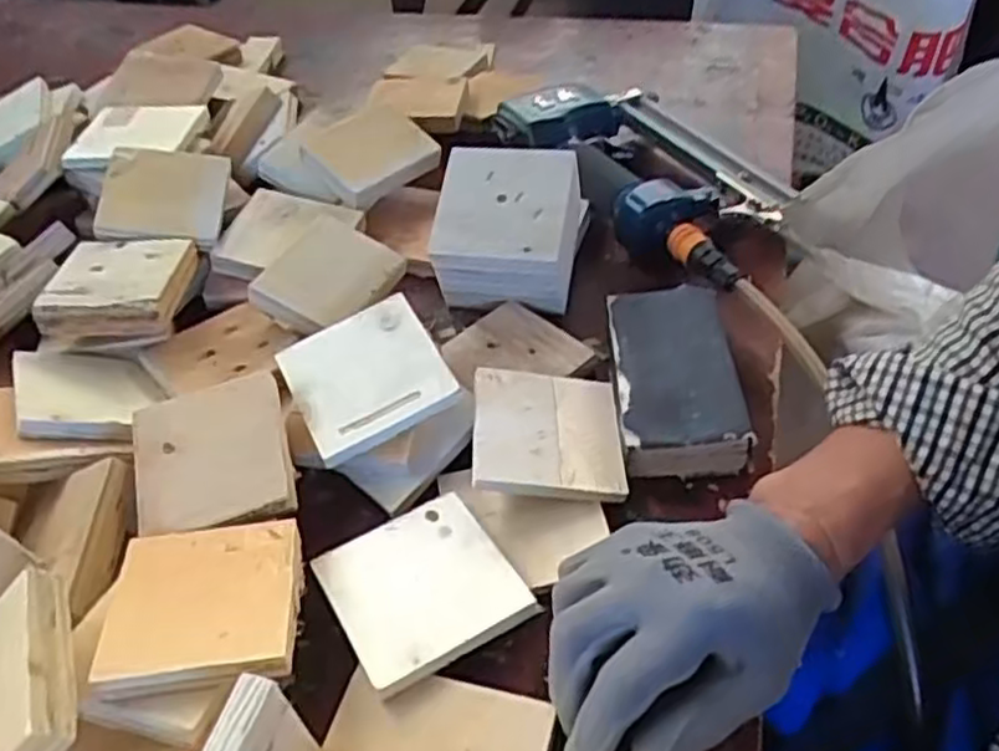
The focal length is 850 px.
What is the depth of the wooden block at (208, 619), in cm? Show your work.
Opposite edges: (106, 611), (299, 610)
True size ≈ 9.5 cm
Size in the image = √((299 - 106)² + (611 - 610)²) = 193 px
Depth = focal length × true size / size in the image = 850 × 9.5 / 193 = 41.8 cm
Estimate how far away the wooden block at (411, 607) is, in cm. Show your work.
Opposite edges: (343, 632), (500, 551)
True size ≈ 9.3 cm
Size in the image = √((500 - 343)² + (632 - 551)²) = 177 px
Depth = focal length × true size / size in the image = 850 × 9.3 / 177 = 44.7 cm
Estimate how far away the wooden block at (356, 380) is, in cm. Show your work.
Opposite edges: (296, 410), (434, 342)
True size ≈ 9.4 cm
Size in the image = √((434 - 296)² + (410 - 342)²) = 154 px
Depth = focal length × true size / size in the image = 850 × 9.4 / 154 = 51.9 cm
